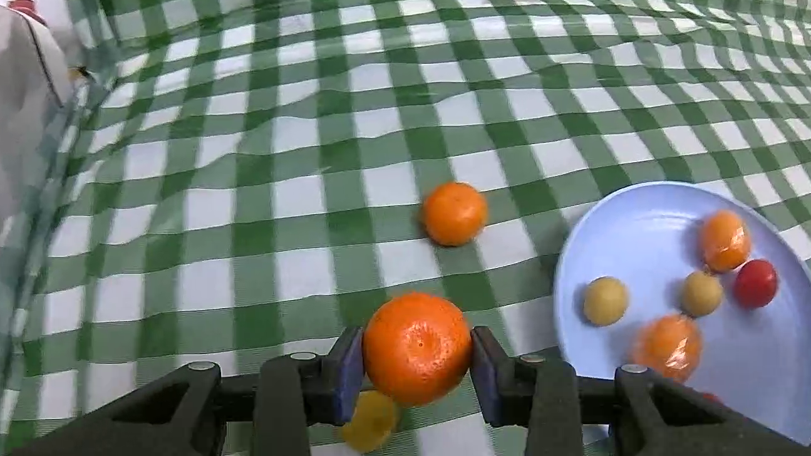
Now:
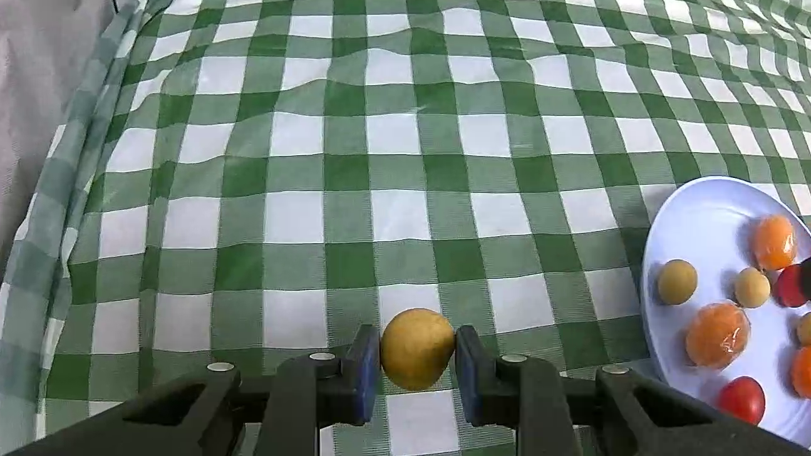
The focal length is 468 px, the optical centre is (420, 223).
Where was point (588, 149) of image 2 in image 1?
[501, 182]
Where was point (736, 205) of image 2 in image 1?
[674, 209]
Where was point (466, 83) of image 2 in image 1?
[370, 137]
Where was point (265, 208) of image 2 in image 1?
[181, 280]
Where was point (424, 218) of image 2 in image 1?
[328, 274]
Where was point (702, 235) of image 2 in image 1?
[634, 246]
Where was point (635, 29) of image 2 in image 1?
[554, 51]
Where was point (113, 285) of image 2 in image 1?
[56, 358]
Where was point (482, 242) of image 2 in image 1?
[388, 291]
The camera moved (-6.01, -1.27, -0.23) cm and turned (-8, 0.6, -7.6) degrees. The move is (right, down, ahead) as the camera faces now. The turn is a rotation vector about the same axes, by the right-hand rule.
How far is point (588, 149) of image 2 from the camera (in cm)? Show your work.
Match in image 1: (501, 182)
Lens distortion: too large to triangulate
Estimated depth ≈ 31.1 cm
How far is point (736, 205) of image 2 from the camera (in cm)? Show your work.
Match in image 1: (674, 209)
Lens distortion: too large to triangulate
Estimated depth ≈ 28.5 cm
